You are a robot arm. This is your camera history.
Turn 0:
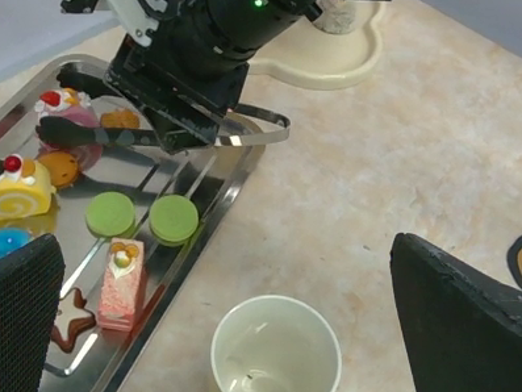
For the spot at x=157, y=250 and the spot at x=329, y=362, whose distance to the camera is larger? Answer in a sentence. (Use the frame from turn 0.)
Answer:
Of the spot at x=157, y=250 and the spot at x=329, y=362, the one farther from the camera is the spot at x=157, y=250.
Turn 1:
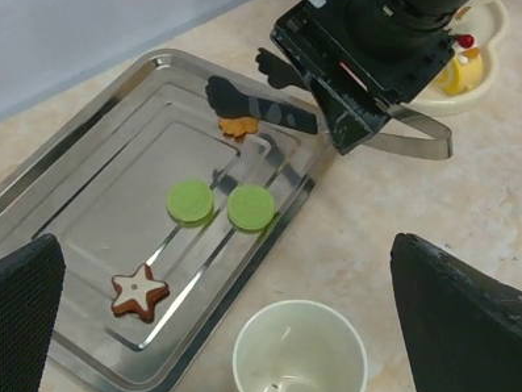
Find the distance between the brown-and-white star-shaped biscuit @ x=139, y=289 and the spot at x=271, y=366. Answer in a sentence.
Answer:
Between the brown-and-white star-shaped biscuit @ x=139, y=289 and the spot at x=271, y=366, the distance is 5.2 inches.
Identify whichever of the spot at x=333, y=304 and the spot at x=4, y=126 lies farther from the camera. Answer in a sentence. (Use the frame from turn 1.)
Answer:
Measured from the camera, the farther of the spot at x=333, y=304 and the spot at x=4, y=126 is the spot at x=4, y=126.
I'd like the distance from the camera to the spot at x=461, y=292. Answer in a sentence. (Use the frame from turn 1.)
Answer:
The camera sees the spot at x=461, y=292 at a depth of 4.2 inches.
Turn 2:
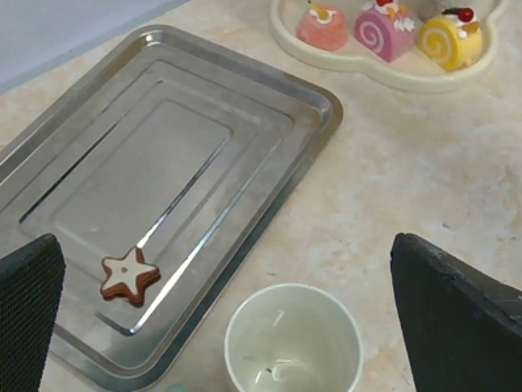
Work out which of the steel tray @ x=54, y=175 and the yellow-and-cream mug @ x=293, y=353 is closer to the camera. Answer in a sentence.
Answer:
Looking at the steel tray @ x=54, y=175 and the yellow-and-cream mug @ x=293, y=353, the camera sits closer to the yellow-and-cream mug.
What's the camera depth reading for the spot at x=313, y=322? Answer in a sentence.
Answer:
The distance between the lens and the spot at x=313, y=322 is 14.7 inches.
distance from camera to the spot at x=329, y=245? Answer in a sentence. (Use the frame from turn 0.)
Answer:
From the look of it, the spot at x=329, y=245 is 20.7 inches from the camera.
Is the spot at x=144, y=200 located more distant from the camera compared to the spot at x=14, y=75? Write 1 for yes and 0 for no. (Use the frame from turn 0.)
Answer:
0
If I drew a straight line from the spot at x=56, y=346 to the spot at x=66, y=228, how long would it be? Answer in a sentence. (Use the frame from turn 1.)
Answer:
The distance from the spot at x=56, y=346 to the spot at x=66, y=228 is 4.7 inches.
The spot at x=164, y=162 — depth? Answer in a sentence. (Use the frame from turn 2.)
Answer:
The range from the camera to the spot at x=164, y=162 is 21.1 inches.
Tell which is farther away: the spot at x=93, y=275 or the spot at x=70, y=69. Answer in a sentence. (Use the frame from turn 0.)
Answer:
Out of the spot at x=93, y=275 and the spot at x=70, y=69, the one further from the camera is the spot at x=70, y=69.
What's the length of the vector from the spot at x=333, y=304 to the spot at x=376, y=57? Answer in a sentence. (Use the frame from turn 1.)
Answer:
Going straight from the spot at x=333, y=304 to the spot at x=376, y=57 covers 8.3 inches.
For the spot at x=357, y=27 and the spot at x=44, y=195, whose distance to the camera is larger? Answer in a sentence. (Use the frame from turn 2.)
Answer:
Between the spot at x=357, y=27 and the spot at x=44, y=195, the more distant from the lens is the spot at x=357, y=27.
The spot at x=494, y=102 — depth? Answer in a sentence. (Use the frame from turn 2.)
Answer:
In camera coordinates, the spot at x=494, y=102 has a depth of 23.0 inches.
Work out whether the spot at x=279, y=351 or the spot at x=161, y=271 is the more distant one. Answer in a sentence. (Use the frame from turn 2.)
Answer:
Seen from the camera, of the spot at x=279, y=351 and the spot at x=161, y=271 the further one is the spot at x=161, y=271.
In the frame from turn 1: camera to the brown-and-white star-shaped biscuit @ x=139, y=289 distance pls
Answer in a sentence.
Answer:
From the lens, the brown-and-white star-shaped biscuit @ x=139, y=289 is about 18.5 inches away.
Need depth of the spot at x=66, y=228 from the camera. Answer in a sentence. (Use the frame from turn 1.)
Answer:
Looking through the camera, the spot at x=66, y=228 is about 20.4 inches away.
